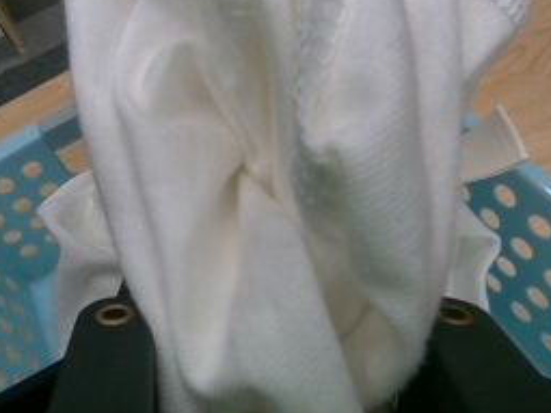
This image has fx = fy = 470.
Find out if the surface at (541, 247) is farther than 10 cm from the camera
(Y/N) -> Y
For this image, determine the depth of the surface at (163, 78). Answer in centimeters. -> About 7.5 cm
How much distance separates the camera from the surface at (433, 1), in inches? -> About 2.7 in
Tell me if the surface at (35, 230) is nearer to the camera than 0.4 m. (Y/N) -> Y
